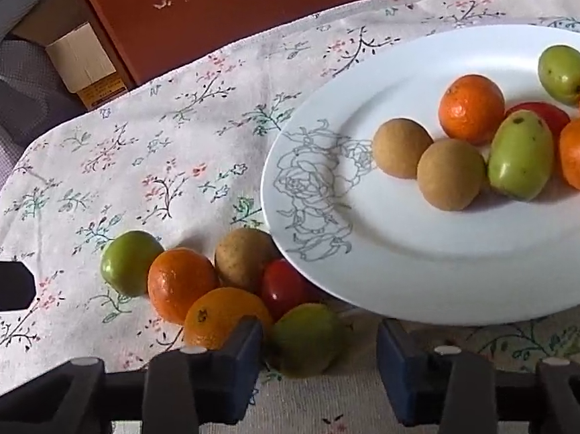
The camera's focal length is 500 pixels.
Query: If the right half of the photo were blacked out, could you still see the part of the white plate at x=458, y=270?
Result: No.
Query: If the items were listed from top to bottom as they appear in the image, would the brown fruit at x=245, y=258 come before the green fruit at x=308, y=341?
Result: Yes.
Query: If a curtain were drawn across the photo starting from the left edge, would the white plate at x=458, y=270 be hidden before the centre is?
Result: No.
